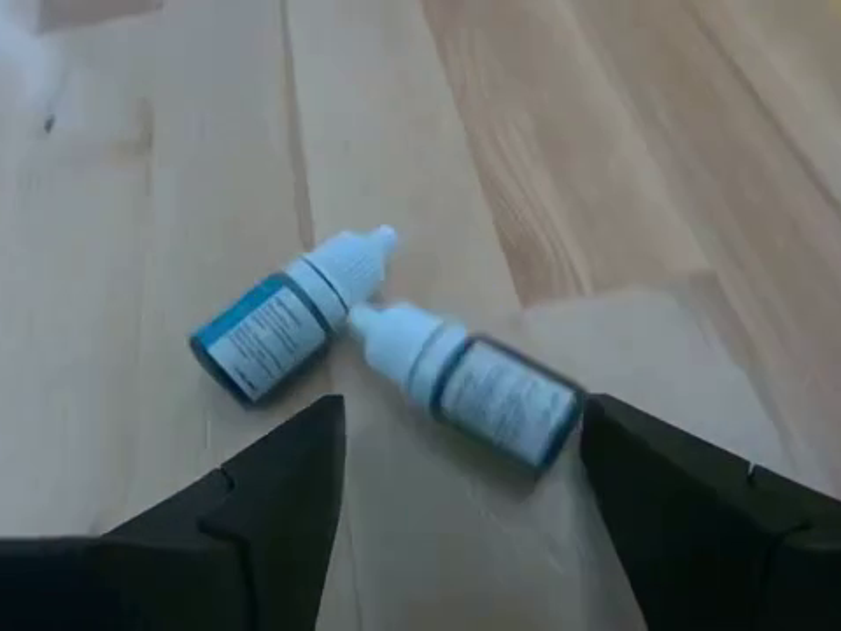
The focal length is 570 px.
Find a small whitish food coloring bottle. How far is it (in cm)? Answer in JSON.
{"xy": [270, 333], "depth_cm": 11.0}
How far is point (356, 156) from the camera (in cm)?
15.3
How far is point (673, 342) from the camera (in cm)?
11.8
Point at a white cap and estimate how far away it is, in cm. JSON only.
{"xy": [351, 255], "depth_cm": 12.1}
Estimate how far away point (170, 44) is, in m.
0.186
